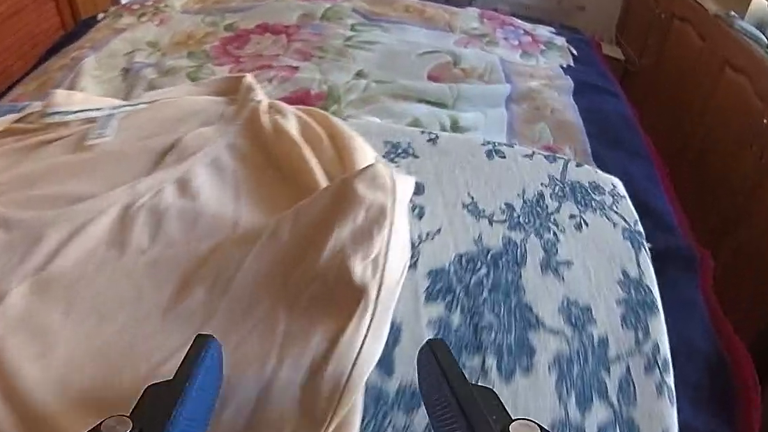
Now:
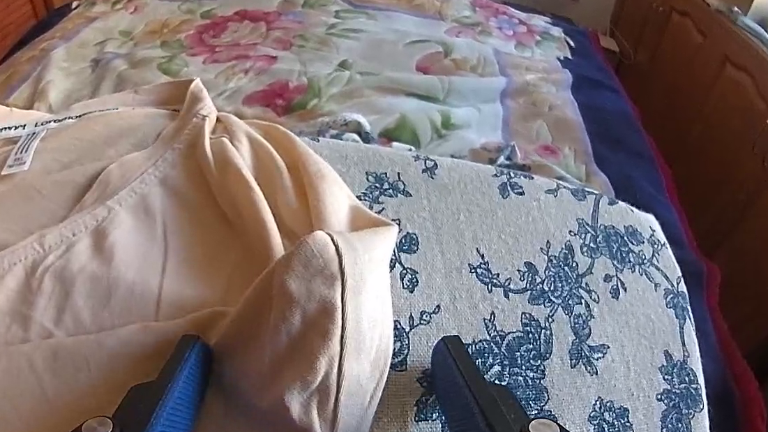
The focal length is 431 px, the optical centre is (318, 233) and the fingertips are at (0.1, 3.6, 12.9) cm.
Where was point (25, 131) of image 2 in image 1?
[103, 113]
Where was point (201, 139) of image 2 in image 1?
[258, 117]
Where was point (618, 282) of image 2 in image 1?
[581, 220]
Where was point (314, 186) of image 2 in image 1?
[348, 147]
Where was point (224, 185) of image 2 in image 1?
[279, 147]
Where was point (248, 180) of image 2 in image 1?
[299, 143]
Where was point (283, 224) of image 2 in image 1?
[326, 170]
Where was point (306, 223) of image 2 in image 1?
[342, 171]
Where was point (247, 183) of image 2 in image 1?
[298, 144]
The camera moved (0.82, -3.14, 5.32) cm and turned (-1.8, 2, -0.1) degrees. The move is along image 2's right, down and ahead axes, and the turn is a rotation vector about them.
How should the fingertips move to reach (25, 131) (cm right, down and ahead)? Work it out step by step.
Match in image 1: (103, 113)
Lens distortion: too large to triangulate
Estimated depth ≈ 19.0 cm
Right of the camera ≈ -16.0 cm
Down from the camera ≈ -5.5 cm
From the fingertips = (right, down, depth) - fingertips = (-16.0, -5.5, 19.0) - (0.1, 3.6, 12.9) = (-16.1, -9.1, 6.1) cm
Between the fingers? no
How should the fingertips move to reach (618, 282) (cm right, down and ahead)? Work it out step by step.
Match in image 1: (581, 220)
Lens distortion: too large to triangulate
Estimated depth ≈ 13.7 cm
Right of the camera ≈ 11.6 cm
Down from the camera ≈ 1.9 cm
From the fingertips = (right, down, depth) - fingertips = (11.6, 1.9, 13.7) - (0.1, 3.6, 12.9) = (11.5, -1.7, 0.8) cm
Between the fingers? no
